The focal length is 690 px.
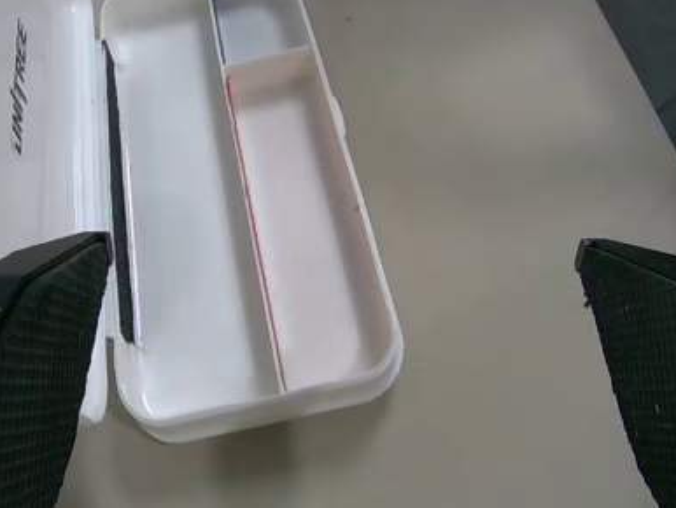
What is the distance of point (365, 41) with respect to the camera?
0.781 feet

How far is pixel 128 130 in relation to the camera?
223 mm

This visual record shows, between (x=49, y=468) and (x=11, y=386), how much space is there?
1.6 centimetres

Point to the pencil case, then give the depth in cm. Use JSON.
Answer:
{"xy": [251, 191], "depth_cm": 20.9}

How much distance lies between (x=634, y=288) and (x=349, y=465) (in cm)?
10.0

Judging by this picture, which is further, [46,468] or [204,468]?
[204,468]

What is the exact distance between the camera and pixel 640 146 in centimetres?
20.9

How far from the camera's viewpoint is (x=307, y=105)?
22.4cm

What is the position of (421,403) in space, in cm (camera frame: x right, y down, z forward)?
(2.0, 3.7, 17.6)

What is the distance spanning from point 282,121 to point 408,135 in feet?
0.134

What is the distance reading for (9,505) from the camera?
2.70 inches

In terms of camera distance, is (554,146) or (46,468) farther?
(554,146)

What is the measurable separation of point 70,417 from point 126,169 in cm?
14.2

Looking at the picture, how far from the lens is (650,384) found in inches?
3.41

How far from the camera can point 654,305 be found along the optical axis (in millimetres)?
86

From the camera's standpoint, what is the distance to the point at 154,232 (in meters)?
0.205

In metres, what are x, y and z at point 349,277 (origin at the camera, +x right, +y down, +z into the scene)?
(0.003, 0.006, 0.195)
